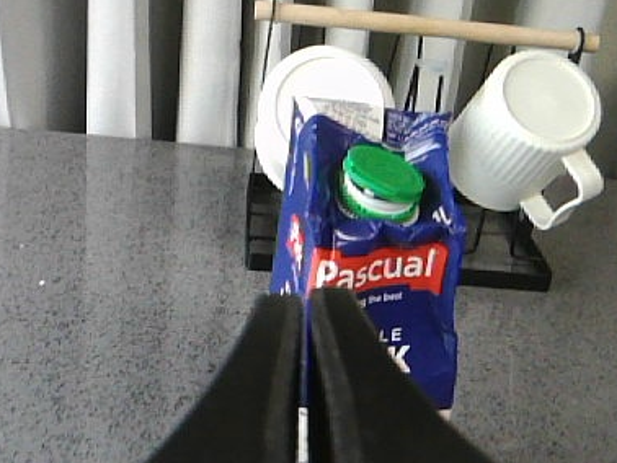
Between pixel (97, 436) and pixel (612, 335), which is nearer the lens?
pixel (97, 436)
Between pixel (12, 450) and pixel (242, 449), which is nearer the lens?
pixel (242, 449)
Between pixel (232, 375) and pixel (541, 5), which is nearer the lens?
pixel (232, 375)
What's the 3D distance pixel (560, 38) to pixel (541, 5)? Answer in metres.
0.17 metres
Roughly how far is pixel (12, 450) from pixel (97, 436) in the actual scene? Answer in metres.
0.04 metres
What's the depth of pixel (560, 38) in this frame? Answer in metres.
0.54 metres
